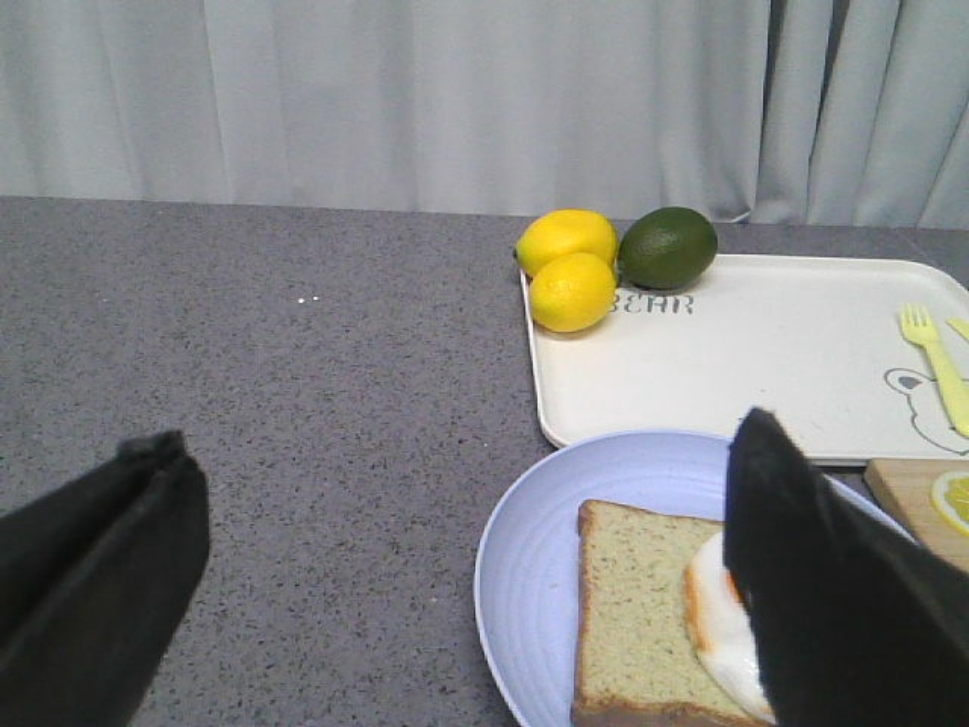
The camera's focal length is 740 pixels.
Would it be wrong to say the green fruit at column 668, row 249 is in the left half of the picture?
yes
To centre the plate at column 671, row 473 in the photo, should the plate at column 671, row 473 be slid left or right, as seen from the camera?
left
